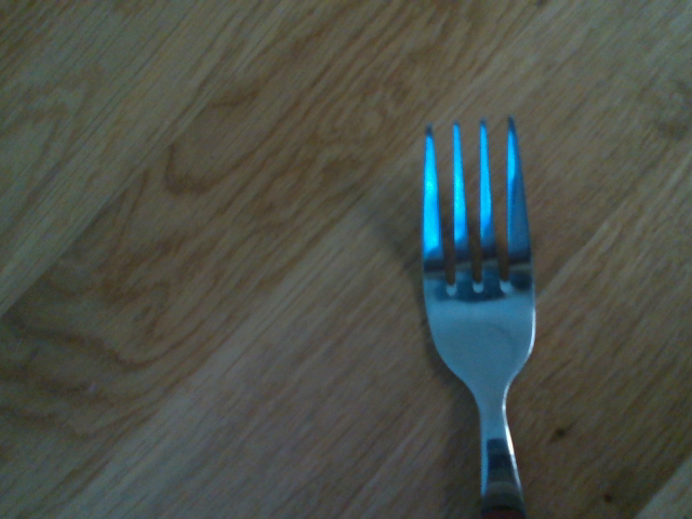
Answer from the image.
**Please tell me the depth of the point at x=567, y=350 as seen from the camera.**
Close to 0.160 m.

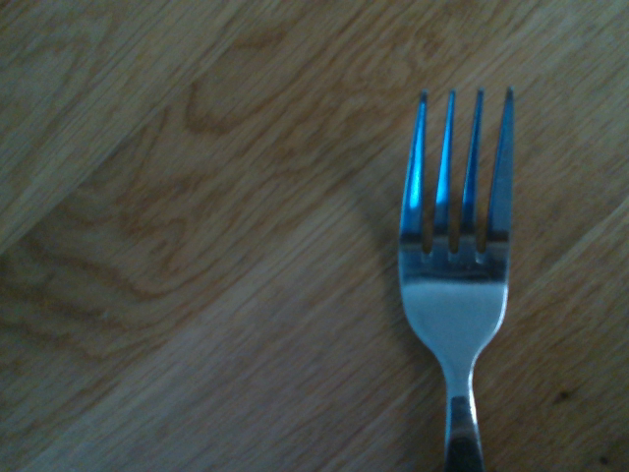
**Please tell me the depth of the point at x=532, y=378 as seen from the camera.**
Close to 0.145 m.

